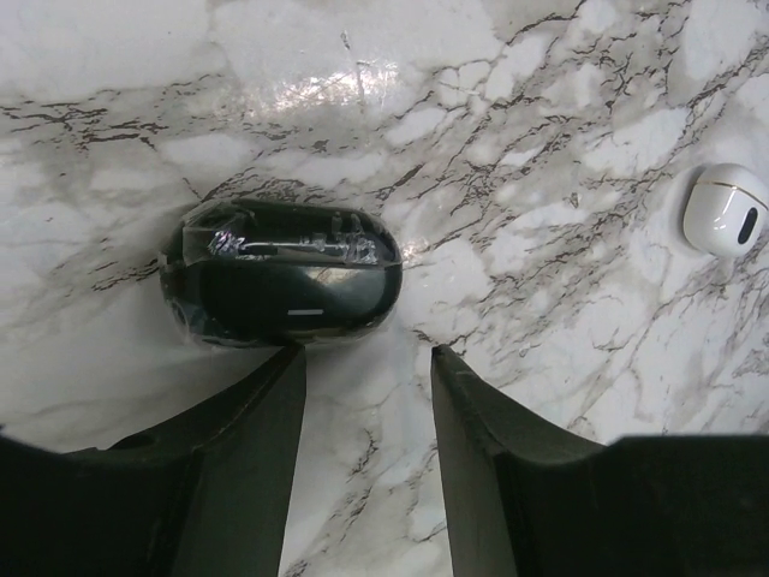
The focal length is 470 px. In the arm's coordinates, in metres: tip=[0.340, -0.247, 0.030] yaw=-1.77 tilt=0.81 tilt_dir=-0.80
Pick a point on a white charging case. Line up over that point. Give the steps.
White charging case: pixel (725, 216)
Spot straight below the gripper: (346, 340)
Gap right in the image ≈ 0.197 m
Gap up in the image ≈ 0.036 m
Image right, in the arm's axes = (cos(yaw), sin(yaw)) = (cos(-1.77), sin(-1.77)) = (-0.198, -0.980)
Image up, in the arm's axes = (-sin(yaw), cos(yaw)) = (0.980, -0.198)
Move = gap right · image right + gap up · image up = 0.197 · (-0.198, -0.980) + 0.036 · (0.980, -0.198) = (-0.004, -0.200) m
Goal = tip + move = (0.340, -0.247) + (-0.004, -0.200) = (0.336, -0.447) m
Length of the move = √((-0.004)² + (-0.200)²) = 0.200 m
Lined up before moving (within 0.02 m)? 0.200 ≥ 0.02, so no
